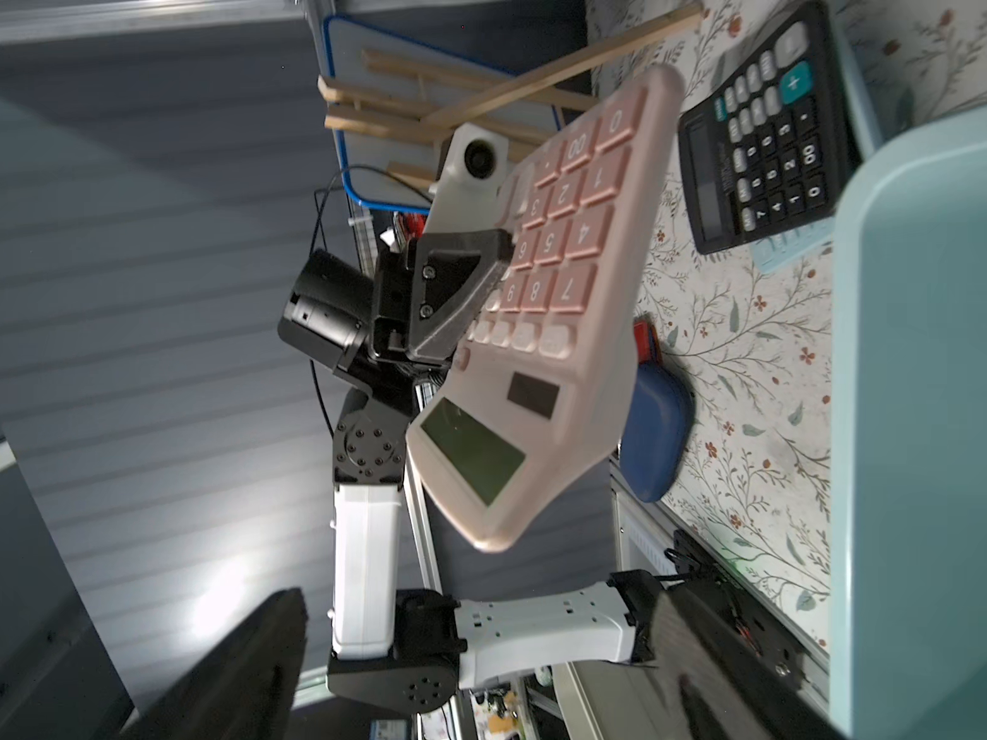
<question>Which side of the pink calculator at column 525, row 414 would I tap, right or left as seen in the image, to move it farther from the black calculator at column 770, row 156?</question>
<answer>Right</answer>
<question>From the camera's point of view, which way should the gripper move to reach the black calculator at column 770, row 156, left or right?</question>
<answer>Right</answer>
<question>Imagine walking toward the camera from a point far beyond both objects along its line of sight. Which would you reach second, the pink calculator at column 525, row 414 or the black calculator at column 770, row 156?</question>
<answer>The pink calculator</answer>
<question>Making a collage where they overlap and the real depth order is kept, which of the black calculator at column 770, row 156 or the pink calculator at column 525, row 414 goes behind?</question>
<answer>The black calculator</answer>
